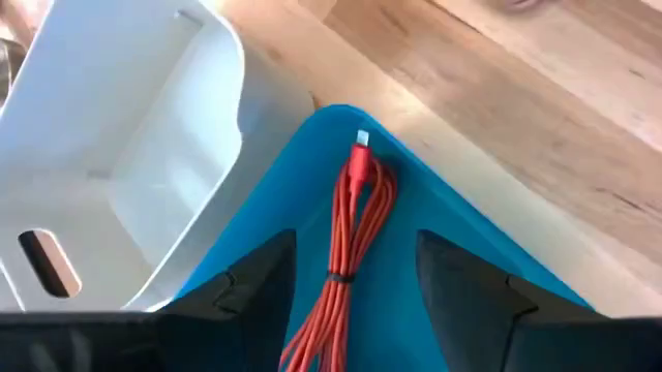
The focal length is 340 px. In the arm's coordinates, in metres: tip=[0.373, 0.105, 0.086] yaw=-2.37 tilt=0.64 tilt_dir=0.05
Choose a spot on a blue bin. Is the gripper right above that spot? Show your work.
Blue bin: at (468, 223)
Spot straight below the gripper: (429, 231)
Gap right in the picture ~ 0.020 m
Gap up in the picture ~ 0.005 m
Picture right, in the arm's axes = (cos(yaw), sin(yaw)) = (cos(-2.37), sin(-2.37)) = (-0.717, -0.697)
Picture up, in the arm's axes = (-sin(yaw), cos(yaw)) = (0.697, -0.717)
Move = gap right * picture right + gap up * picture up = 0.020 * (-0.717, -0.697) + 0.005 * (0.697, -0.717) = (-0.011, -0.018) m
Target = tip + move = (0.373, 0.105) + (-0.011, -0.018) = (0.362, 0.087) m
Length of the move = sqrt((-0.011)**2 + (-0.018)**2) = 0.021 m
Lined up (within 0.02 m)? 0.021 >= 0.02, so no
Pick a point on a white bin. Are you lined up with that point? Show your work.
White bin: at (124, 165)
Spot straight below the gripper: (429, 231)
Gap right in the picture ~ -0.250 m
Gap up in the picture ~ 0.049 m
Picture right, in the arm's axes = (cos(yaw), sin(yaw)) = (cos(-2.37), sin(-2.37)) = (-0.717, -0.697)
Picture up, in the arm's axes = (-sin(yaw), cos(yaw)) = (0.697, -0.717)
Move = gap right * picture right + gap up * picture up = -0.250 * (-0.717, -0.697) + 0.049 * (0.697, -0.717) = (0.213, 0.139) m
Target = tip + move = (0.373, 0.105) + (0.213, 0.139) = (0.586, 0.244) m
Length of the move = sqrt(0.213**2 + 0.139**2) = 0.254 m
Lined up (within 0.02 m)? 0.254 >= 0.02, so no
